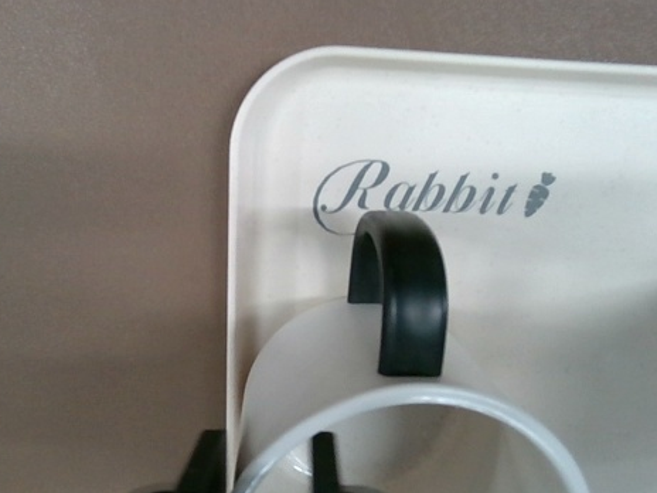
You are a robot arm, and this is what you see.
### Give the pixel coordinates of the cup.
(x=411, y=473)

